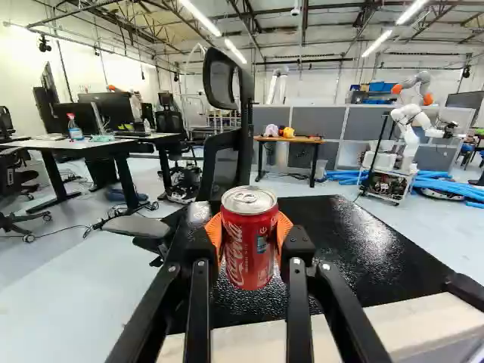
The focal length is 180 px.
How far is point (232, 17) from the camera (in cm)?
527.9
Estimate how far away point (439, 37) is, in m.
5.35
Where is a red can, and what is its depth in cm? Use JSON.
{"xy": [249, 209], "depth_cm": 16.5}
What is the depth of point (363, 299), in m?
0.24
